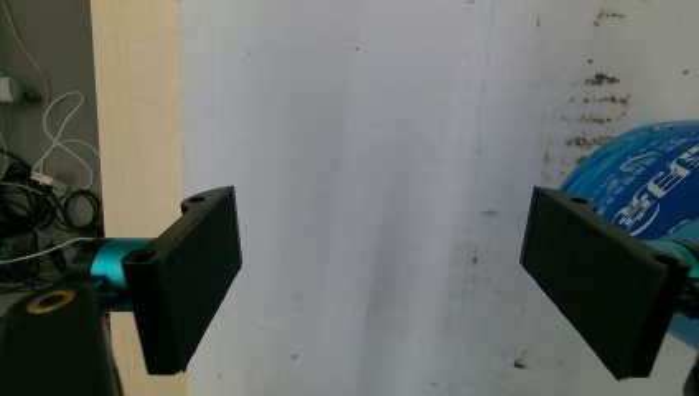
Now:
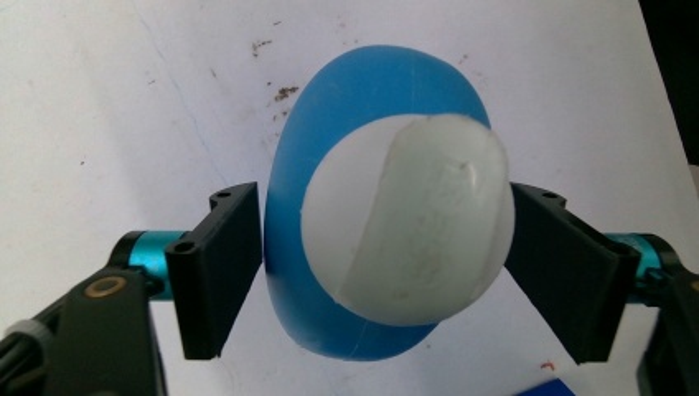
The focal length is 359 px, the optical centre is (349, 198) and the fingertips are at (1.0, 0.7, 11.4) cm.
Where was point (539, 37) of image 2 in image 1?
out of view
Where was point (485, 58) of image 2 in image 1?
out of view
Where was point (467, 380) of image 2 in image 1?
out of view
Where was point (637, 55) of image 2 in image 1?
out of view
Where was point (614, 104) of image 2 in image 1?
out of view
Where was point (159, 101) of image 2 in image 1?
[465, 24]
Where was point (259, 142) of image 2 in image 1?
[539, 116]
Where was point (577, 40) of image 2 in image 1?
out of view
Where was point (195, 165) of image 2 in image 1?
[460, 106]
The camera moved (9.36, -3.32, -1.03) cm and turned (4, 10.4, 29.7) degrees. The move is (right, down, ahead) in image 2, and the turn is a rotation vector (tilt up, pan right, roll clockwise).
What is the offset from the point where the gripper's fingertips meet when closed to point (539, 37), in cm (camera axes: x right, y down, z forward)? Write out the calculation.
Same point in image 1: out of view, so can't triangulate
Estimated depth ~ 22.7 cm
Right of the camera ~ 12.2 cm
Down from the camera ~ -10.3 cm
Offset = (right, down, depth) - fingertips = (12.2, -10.3, 22.7) - (1.0, 0.7, 11.4) = (11.2, -11.0, 11.3) cm
Between the fingers? no
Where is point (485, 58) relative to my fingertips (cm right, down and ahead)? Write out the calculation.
Same point in image 1: out of view, so can't triangulate
Estimated depth ~ 22.7 cm
Right of the camera = (x - centre x) * depth / focal length = (485 - 349) * 22.7 / 359 = 8.6 cm
Down from the camera = (y - centre y) * depth / focal length = (58 - 198) * 22.7 / 359 = -8.9 cm
Offset = (right, down, depth) - fingertips = (8.6, -8.9, 22.7) - (1.0, 0.7, 11.4) = (7.6, -9.6, 11.3) cm
Between the fingers? no
